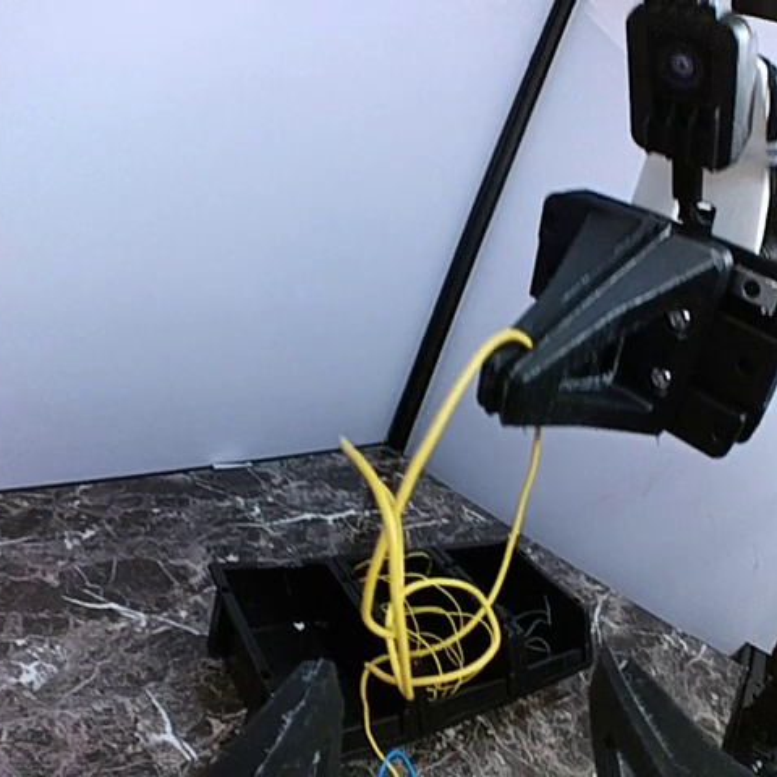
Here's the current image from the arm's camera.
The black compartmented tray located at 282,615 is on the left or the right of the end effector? left
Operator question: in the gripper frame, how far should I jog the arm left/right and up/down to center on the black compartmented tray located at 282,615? left: 0.164 m, then down: 0.295 m
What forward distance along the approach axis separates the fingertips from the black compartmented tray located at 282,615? ~0.282 m
